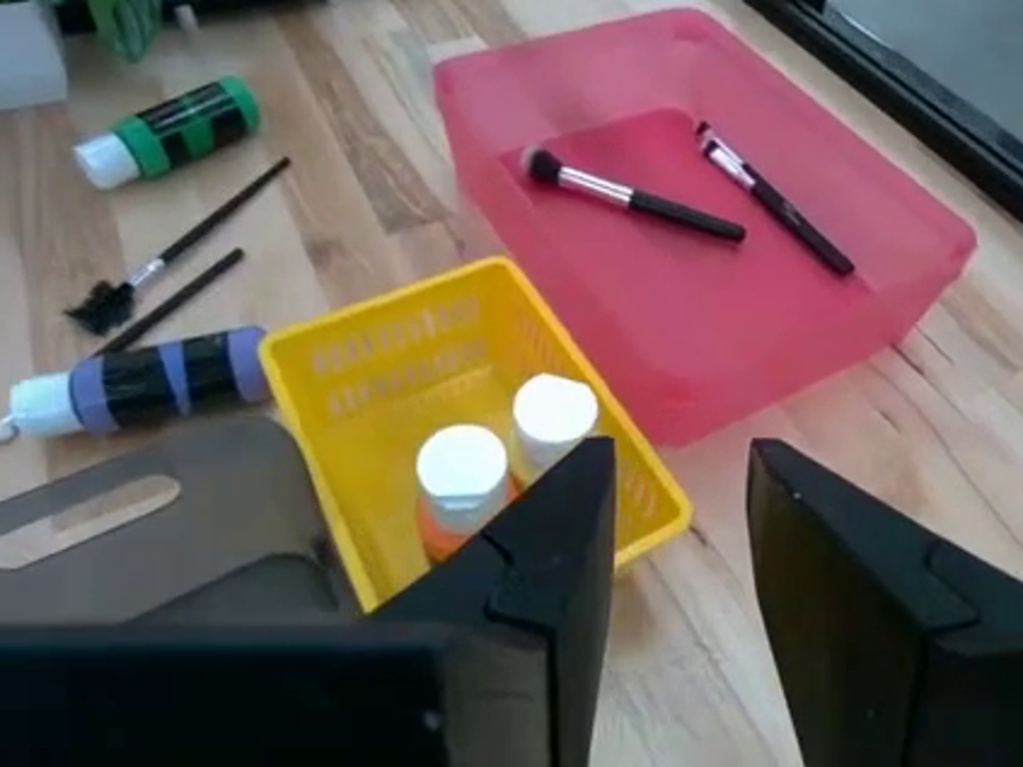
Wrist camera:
the green paint bottle width across: 3 cm
farther object (the green paint bottle | the white cap near (460, 460)): the green paint bottle
true length of the green paint bottle: 10 cm
deeper of the red tray and the yellow basket: the red tray
